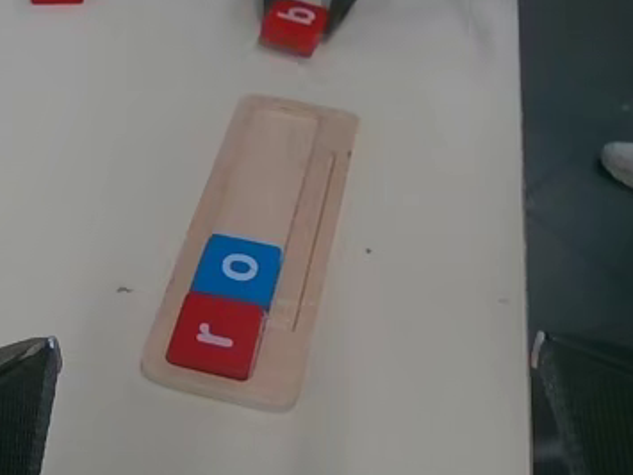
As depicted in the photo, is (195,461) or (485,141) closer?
(195,461)

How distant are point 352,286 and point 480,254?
0.210ft

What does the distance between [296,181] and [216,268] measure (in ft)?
0.231

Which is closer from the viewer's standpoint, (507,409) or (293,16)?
(507,409)

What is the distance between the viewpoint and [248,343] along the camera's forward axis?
10.60 inches

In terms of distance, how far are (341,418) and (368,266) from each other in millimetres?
75

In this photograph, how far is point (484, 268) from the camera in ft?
1.044

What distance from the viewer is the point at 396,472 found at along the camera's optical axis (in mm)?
250

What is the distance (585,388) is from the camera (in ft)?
0.308

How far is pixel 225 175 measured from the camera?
1.098 ft

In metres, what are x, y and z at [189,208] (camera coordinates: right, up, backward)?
(-0.058, 0.013, -0.319)

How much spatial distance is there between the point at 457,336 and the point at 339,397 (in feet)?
0.193

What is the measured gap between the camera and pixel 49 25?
40.0cm

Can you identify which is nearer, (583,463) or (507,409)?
(583,463)

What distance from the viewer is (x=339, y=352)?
277 mm

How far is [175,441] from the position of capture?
0.802 feet

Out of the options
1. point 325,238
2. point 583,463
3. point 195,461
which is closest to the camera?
point 583,463

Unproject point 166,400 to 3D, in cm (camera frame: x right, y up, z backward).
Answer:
(-5.6, -6.1, -25.5)

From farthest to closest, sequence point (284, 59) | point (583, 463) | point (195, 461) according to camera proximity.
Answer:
point (284, 59) > point (195, 461) > point (583, 463)

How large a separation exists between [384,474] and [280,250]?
10.2cm

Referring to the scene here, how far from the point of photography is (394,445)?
0.840ft

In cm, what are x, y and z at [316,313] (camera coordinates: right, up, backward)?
(0.0, -3.1, -28.8)

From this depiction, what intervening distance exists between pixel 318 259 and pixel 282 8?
17.1 centimetres
